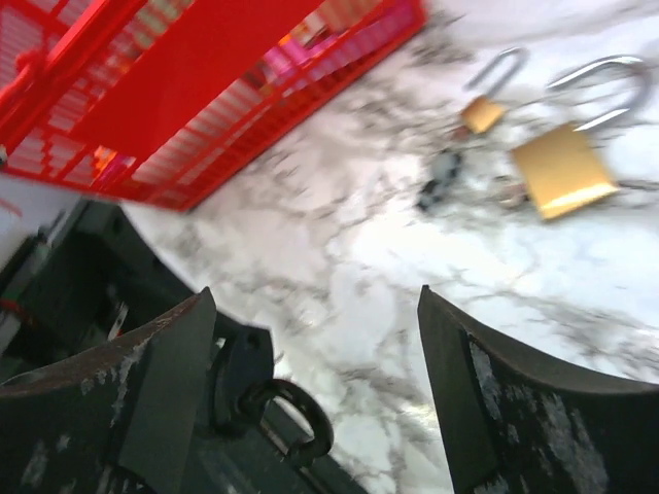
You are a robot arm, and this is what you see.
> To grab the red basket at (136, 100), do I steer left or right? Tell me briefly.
Left, I think.
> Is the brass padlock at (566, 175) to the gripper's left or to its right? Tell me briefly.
Looks like right.
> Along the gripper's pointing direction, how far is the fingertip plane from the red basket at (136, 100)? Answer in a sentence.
It's 9.6 inches.
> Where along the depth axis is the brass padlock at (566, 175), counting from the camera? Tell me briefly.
Close to 11.6 inches.
